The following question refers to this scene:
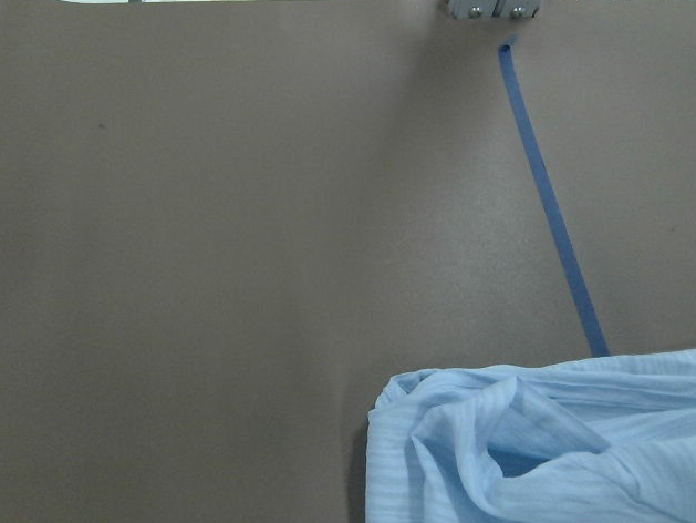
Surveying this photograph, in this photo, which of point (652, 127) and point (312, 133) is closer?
point (312, 133)

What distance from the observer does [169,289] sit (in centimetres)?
28.0

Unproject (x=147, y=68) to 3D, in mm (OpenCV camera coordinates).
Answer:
(-136, -131, 348)

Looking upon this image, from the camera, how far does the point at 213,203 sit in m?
0.305

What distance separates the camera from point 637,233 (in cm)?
31.6

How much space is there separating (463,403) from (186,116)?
0.797ft

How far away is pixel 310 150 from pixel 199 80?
0.307 feet

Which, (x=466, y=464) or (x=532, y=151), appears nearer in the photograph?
(x=466, y=464)

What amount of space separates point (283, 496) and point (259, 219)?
15.0cm

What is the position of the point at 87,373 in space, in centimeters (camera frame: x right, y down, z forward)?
(-13.0, 5.6, 25.7)

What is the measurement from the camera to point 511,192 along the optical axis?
1.059 feet

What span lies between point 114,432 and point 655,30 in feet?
1.522

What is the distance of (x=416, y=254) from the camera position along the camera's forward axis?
0.299m

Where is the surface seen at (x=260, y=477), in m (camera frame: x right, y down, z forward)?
(-0.041, 0.101, 0.241)

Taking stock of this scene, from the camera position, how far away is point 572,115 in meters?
0.354

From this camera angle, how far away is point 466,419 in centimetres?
23.0

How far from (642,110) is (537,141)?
0.288 feet

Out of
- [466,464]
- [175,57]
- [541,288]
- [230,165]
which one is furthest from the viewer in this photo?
[175,57]

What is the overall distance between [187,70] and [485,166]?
0.688ft

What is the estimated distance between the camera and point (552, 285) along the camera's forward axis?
0.296 meters

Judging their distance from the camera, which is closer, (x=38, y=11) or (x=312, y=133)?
(x=312, y=133)

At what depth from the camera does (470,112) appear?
349 millimetres

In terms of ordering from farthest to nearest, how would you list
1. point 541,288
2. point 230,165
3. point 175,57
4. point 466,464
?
1. point 175,57
2. point 230,165
3. point 541,288
4. point 466,464
